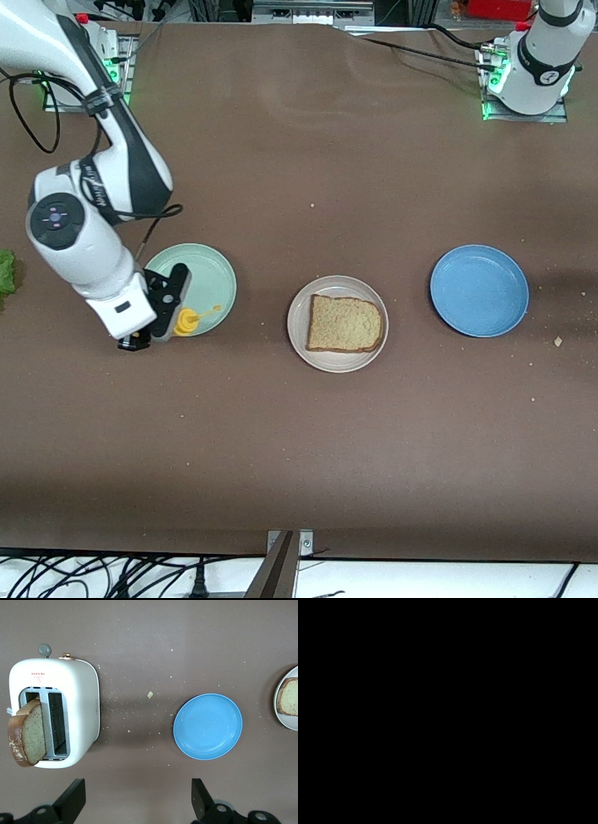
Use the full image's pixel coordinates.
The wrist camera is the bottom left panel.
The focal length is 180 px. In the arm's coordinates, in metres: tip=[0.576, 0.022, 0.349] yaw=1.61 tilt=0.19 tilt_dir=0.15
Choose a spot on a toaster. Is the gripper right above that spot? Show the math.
Toaster: at (56, 712)
Spot straight below the gripper: (143, 701)
Gap right in the picture ≈ -0.180 m
Gap up in the picture ≈ 0.011 m, after correcting for the viewing angle (in raw pixels, the point is below the landing spot)
Picture right, in the arm's axes = (cos(yaw), sin(yaw)) = (cos(1.61), sin(1.61)) = (-0.039, 0.999)
Picture up, in the arm's axes = (-sin(yaw), cos(yaw)) = (-0.999, -0.039)
Move = gap right × picture right + gap up × picture up = -0.180 × (-0.039, 0.999) + 0.011 × (-0.999, -0.039) = (-0.004, -0.180) m
New position = tip + move = (0.576, 0.022) + (-0.004, -0.180) = (0.572, -0.158) m
Length of the move = √((-0.004)² + (-0.180)²) = 0.180 m
Lined up (within 0.02 m)? 0.180 ≥ 0.02, so no
